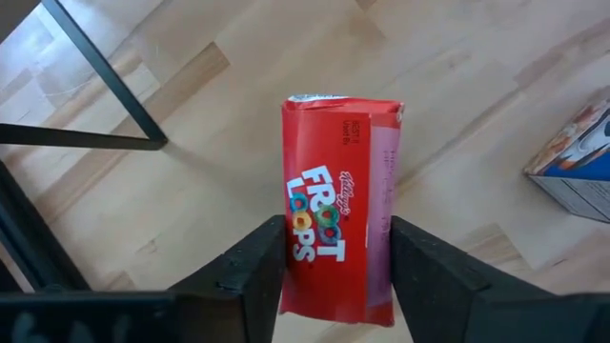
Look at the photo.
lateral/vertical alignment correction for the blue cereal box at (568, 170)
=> Right 0.132 m, then up 0.001 m
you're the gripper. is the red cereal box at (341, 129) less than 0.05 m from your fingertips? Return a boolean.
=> True
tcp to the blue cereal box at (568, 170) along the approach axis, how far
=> 0.062 m
